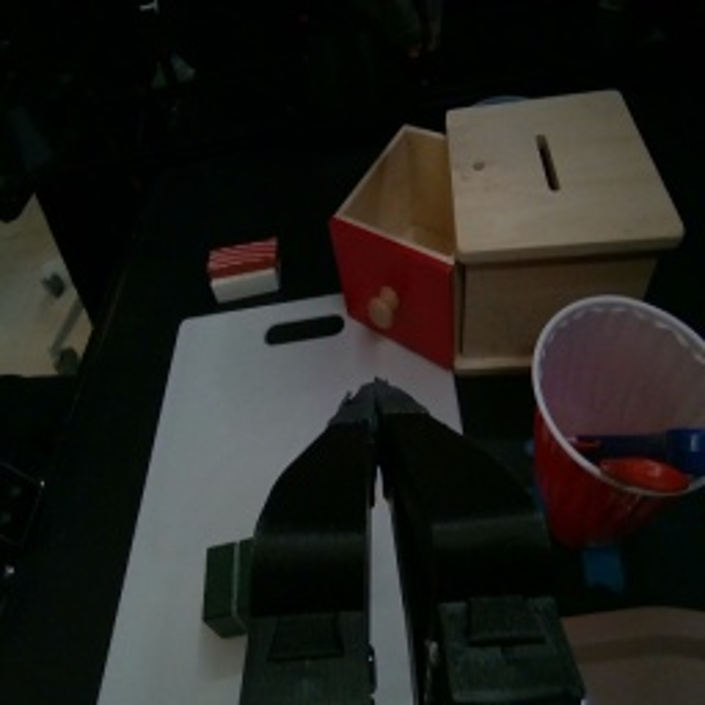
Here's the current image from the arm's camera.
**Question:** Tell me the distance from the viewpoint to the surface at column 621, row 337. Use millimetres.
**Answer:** ~259 mm

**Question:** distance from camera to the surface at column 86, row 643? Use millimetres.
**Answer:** ~306 mm

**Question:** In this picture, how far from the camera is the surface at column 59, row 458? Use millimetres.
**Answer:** ~392 mm

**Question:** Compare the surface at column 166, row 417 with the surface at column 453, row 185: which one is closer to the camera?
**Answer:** the surface at column 453, row 185

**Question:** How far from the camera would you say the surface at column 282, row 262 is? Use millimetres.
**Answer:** ~479 mm

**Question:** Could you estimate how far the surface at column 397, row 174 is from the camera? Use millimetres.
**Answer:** ~405 mm

